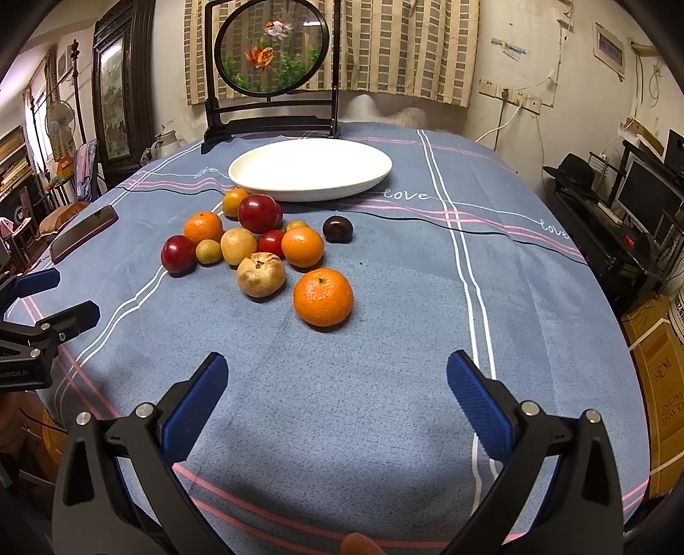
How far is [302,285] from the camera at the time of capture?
189mm

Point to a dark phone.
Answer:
(84, 232)

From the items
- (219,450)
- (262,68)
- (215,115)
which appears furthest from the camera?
(215,115)

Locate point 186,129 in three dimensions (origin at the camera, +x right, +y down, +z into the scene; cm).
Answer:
(-93.8, -92.1, 122.2)

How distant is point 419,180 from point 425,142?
0.773 feet

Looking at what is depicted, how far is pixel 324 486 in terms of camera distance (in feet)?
0.36

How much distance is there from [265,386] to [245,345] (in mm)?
37

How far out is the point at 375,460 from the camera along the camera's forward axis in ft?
0.40

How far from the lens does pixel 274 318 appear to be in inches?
7.82

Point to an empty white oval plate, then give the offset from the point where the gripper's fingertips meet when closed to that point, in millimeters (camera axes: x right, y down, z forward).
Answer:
(310, 169), offset (-49, -220, 285)

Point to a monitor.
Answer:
(645, 200)

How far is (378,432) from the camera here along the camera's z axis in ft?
0.45

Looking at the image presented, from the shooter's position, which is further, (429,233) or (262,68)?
(262,68)

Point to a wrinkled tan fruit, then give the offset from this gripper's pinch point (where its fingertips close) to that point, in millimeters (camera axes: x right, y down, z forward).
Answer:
[260, 274], offset (-63, -40, 72)

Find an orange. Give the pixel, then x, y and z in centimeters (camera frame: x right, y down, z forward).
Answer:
(323, 297), at (-1.0, 1.3, 18.1)

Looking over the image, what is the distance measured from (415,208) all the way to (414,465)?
0.953ft

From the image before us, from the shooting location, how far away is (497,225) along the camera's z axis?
294mm

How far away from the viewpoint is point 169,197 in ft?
1.20

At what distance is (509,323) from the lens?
0.19 metres

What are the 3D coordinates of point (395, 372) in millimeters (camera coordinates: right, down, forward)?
(38, 63, 167)

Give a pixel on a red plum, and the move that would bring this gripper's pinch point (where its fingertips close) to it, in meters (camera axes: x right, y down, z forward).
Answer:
(178,254), offset (-0.155, -0.060, 0.089)

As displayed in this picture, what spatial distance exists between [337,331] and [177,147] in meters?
1.22
